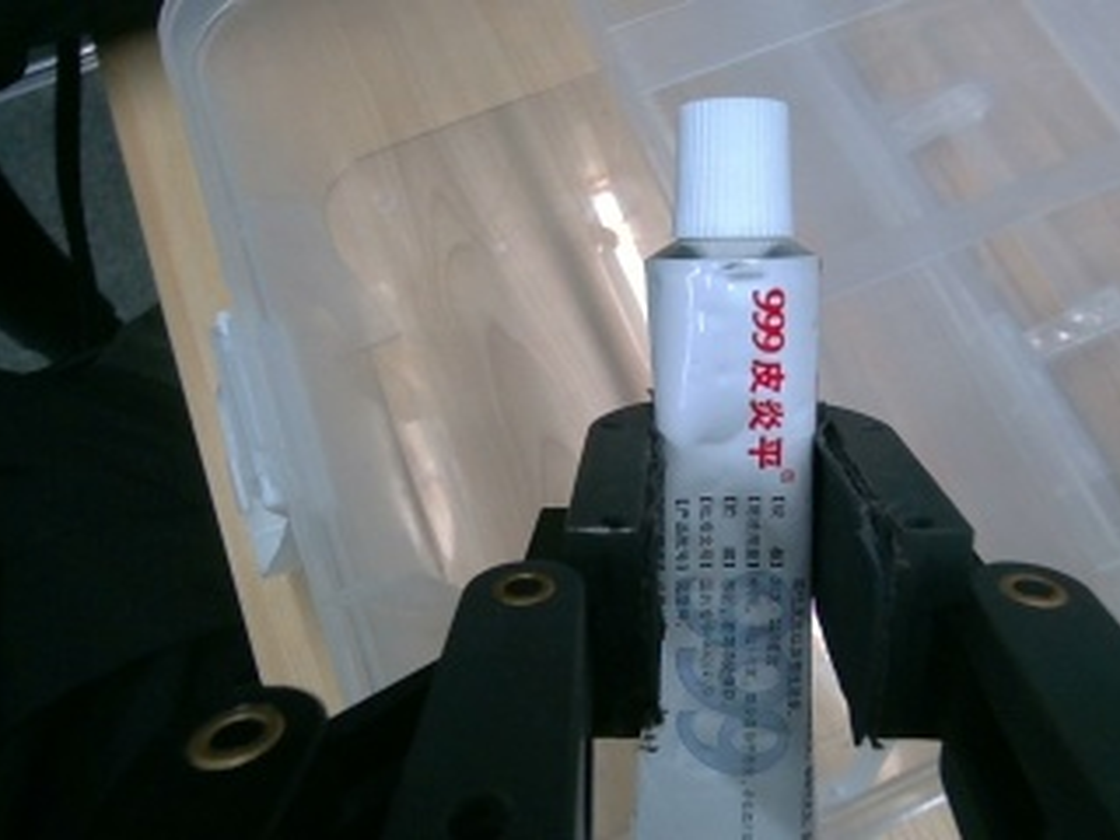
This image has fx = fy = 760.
Would the white cap at [729, 131] be in the half of this photo touching the neighbouring image if the neighbour went on the right?
yes
To hold on to the box at [1107, 173] for as long as possible while panning, which way should the camera go, left or right?
right
